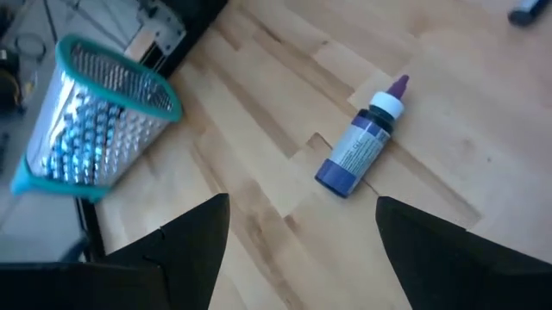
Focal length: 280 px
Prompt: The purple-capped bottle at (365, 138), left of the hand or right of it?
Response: Right.

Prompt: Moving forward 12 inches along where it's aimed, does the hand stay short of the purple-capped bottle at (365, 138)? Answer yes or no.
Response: no

